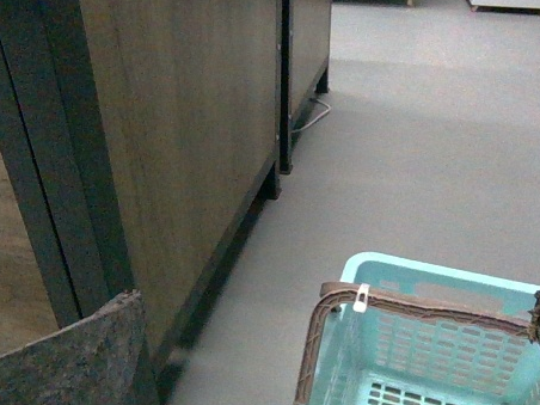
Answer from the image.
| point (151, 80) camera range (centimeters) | 48 |
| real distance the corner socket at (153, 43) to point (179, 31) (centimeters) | Corner socket not visible. |
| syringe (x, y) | Not in frame. |
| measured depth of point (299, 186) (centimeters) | 116 |
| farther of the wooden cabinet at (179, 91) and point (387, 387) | point (387, 387) |
